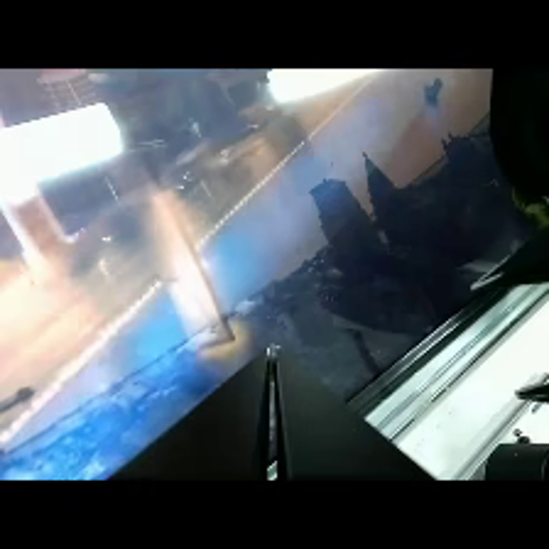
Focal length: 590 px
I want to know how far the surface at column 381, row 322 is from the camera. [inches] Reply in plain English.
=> The camera sees the surface at column 381, row 322 at a depth of 27.2 inches.
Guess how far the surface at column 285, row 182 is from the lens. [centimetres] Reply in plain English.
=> From the viewpoint of this photo, the surface at column 285, row 182 is 63.0 centimetres away.
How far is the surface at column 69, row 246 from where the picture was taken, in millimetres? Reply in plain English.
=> The depth of the surface at column 69, row 246 is 492 millimetres.
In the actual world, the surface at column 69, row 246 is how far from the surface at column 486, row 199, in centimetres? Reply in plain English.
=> Measured point to point, the surface at column 69, row 246 and the surface at column 486, row 199 are 58.5 centimetres apart.
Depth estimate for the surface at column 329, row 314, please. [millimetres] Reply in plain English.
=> The surface at column 329, row 314 is at a depth of 645 millimetres.
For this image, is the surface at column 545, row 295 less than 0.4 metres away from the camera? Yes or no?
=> no
